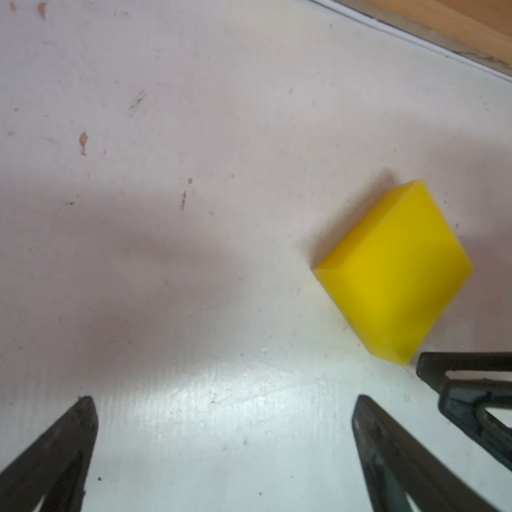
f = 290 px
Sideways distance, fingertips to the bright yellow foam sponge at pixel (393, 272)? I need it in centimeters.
Just about 10.2 centimeters to the right.
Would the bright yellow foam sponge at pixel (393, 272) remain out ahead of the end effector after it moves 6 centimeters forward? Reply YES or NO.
YES.
